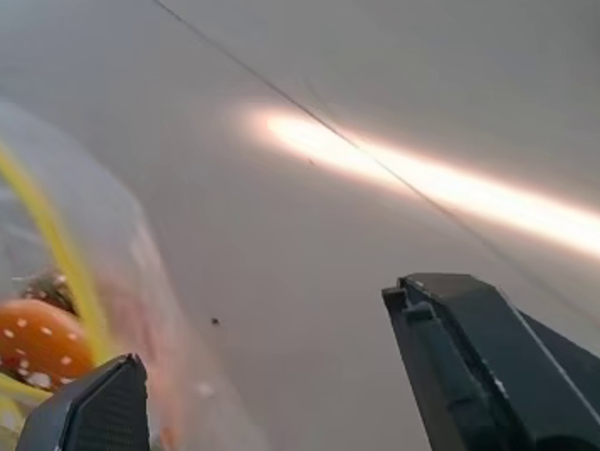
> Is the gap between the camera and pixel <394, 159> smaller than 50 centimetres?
Yes.
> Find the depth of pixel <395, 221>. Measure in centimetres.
32.5 centimetres.
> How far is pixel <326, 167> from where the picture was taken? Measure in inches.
13.4 inches.
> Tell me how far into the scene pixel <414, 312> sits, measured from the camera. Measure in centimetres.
8.3 centimetres.
